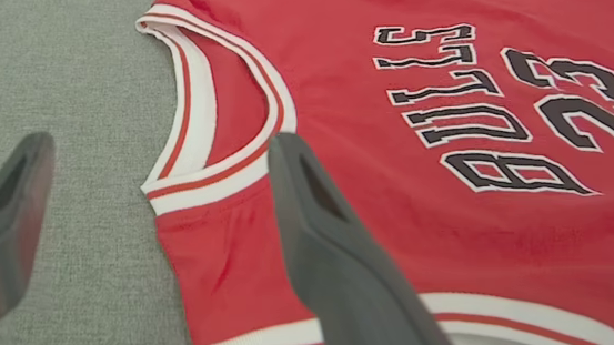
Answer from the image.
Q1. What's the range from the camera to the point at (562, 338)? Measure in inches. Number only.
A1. 9

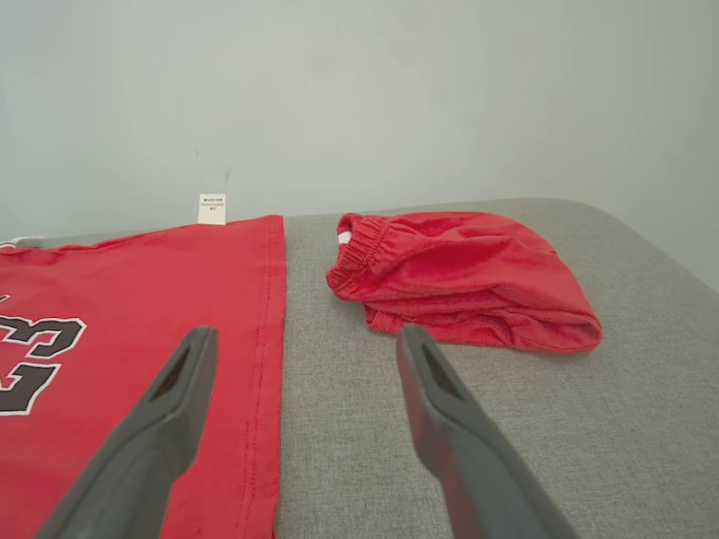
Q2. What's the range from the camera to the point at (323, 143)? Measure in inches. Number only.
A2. 23

